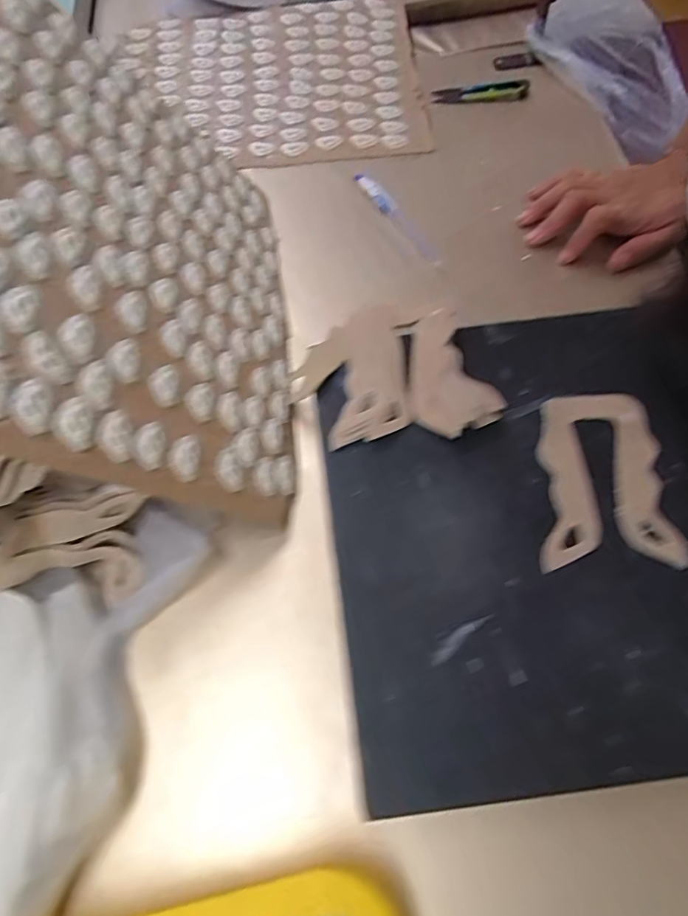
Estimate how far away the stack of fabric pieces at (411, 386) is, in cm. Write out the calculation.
Edge pixels: (296, 401), (487, 384)
Real size across the view ≈ 13.5 cm
Size in the image = sqrt((487 - 296)^2 + (401 - 384)^2) = 192 px
Focal length ≈ 560 px
Depth = focal length * real size / size in the image = 560 * 13.5 / 192 = 39.4 cm
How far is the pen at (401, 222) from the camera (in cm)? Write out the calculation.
Edge pixels: (359, 174), (440, 268)
Real size across the view ≈ 11.1 cm
Size in the image = sqrt((440 - 359)^2 + (268 - 174)^2) = 124 px
Depth = focal length * real size / size in the image = 560 * 11.1 / 124 = 50.1 cm
